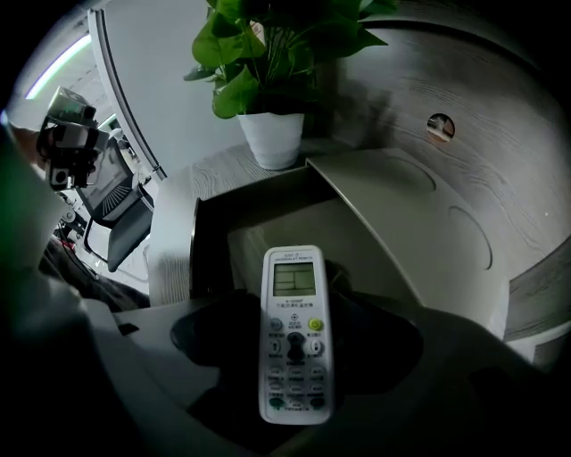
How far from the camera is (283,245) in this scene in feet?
0.449

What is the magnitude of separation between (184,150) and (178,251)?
1.002 ft

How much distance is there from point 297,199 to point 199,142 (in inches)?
13.12

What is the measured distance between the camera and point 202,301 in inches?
2.48

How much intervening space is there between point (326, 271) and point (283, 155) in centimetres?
18.7

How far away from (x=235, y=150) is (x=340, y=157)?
0.281 m

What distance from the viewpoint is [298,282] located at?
0.308 ft

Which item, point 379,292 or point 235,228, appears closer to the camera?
point 379,292

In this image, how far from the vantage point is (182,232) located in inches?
6.40

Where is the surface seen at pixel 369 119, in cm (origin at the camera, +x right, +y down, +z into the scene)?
(17.3, -23.1, 21.5)

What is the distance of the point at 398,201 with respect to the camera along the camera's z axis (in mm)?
103

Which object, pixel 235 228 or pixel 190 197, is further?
pixel 190 197

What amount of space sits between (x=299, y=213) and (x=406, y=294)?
14.1 cm

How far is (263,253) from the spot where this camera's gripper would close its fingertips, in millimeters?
42

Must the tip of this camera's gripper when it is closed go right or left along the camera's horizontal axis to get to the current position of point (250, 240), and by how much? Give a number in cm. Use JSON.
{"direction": "left", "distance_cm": 3.4}

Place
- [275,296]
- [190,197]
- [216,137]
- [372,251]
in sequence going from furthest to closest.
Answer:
[216,137], [190,197], [372,251], [275,296]

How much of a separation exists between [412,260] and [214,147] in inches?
17.69

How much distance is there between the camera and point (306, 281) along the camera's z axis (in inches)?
3.69

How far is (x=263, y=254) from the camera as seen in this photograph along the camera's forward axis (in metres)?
0.133

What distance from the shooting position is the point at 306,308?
0.272 feet

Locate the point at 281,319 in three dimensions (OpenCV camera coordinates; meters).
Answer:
(-0.005, 0.061, 0.080)

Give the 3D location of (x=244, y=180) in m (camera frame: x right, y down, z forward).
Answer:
(-0.074, -0.080, 0.217)

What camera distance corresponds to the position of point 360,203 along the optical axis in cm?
10.4

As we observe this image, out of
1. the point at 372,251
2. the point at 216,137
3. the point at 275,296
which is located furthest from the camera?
the point at 216,137

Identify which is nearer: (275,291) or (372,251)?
(275,291)

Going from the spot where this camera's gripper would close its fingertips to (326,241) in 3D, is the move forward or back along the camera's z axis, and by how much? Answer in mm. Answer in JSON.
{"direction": "forward", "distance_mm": 29}

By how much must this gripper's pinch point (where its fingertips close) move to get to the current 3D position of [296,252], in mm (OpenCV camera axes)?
(14, -33, 2)
